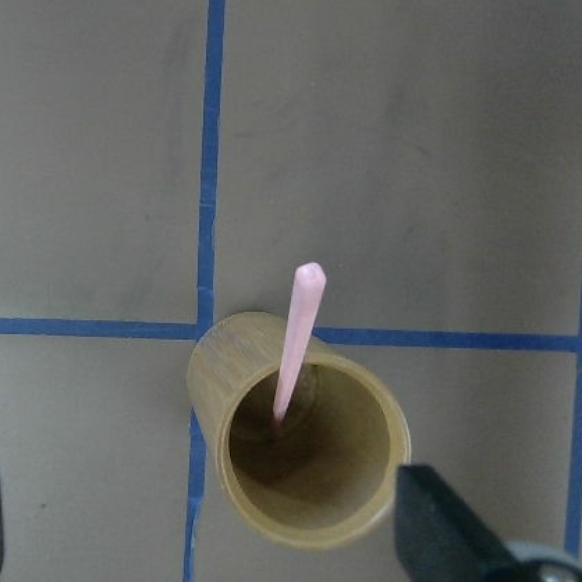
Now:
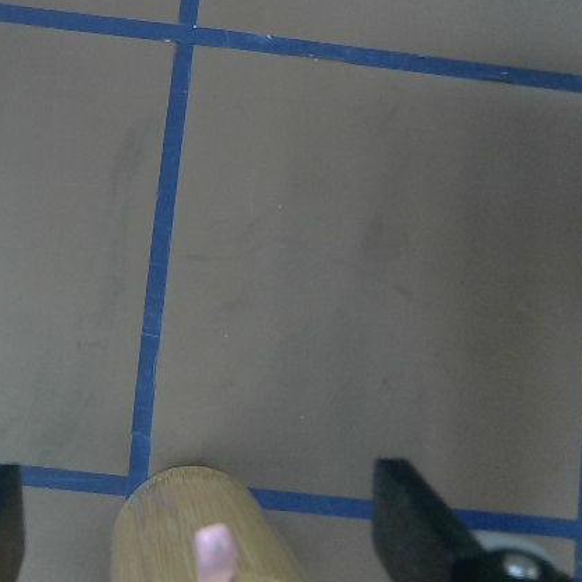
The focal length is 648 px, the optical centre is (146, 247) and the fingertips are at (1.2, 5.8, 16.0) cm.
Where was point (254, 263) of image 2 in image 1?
[292, 136]
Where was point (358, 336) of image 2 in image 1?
[386, 193]
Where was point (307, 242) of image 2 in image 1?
[338, 115]
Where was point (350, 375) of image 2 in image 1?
[380, 226]
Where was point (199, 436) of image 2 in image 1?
[254, 286]
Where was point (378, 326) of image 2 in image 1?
[402, 183]
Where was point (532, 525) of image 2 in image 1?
[539, 343]
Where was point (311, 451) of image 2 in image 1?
[349, 293]
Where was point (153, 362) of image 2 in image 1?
[211, 228]
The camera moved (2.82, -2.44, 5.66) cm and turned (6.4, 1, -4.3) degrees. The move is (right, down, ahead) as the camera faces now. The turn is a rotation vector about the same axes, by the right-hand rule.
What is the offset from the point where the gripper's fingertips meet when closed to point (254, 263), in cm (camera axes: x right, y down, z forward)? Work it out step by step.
In image 1: (292, 136)
Lens distortion: small
Without the rotation = (292, 136) rotated by (-6.4, -1, 4.3) degrees = (284, 220)
Parallax in y = 220 − 263 = -43 px
Pixels from centre = 220 − 247 = -27 px
Depth = (focal length × move down − pixels from centre × move ahead) ÷ parallax = (648 × (-2.44) − (-27) × 5.66) ÷ (-43) = (-1581.12 − (-152.82)) ÷ (-43) = -1428.3 ÷ (-43) = 33.2 cm
Right of the camera = (x − centre x) × depth ÷ focal length = (254 − 146) × 33.2 ÷ 648 = 5.5 cm
Down from the camera = (y − centre y) × depth ÷ focal length = (263 − 247) × 33.2 ÷ 648 = 0.8 cm
Offset = (right, down, depth) − fingertips = (5.5, 0.8, 33.2) − (1.2, 5.8, 16.0) = (4.3, -5.0, 17.2) cm
Would closing now pinch that exact spot? no
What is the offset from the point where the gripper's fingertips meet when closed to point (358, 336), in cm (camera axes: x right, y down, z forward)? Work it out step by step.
In image 1: (386, 193)
Lens distortion: small
Without the rotation = (386, 193) rotated by (-6.4, -1, 4.3) degrees = (374, 283)
Parallax in y = 283 − 336 = -53 px
Pixels from centre = 283 − 247 = 36 px
Depth = (focal length × move down − pixels from centre × move ahead) ÷ parallax = (648 × (-2.44) − 36 × 5.66) ÷ (-53) = (-1581.12 − 203.76) ÷ (-53) = -1784.88 ÷ (-53) = 33.7 cm
Right of the camera = (x − centre x) × depth ÷ focal length = (358 − 146) × 33.7 ÷ 648 = 11.0 cm
Down from the camera = (y − centre y) × depth ÷ focal length = (336 − 247) × 33.7 ÷ 648 = 4.6 cm
Offset = (right, down, depth) − fingertips = (11.0, 4.6, 33.7) − (1.2, 5.8, 16.0) = (9.8, -1.2, 17.7) cm
Would closing now pinch that exact spot? no
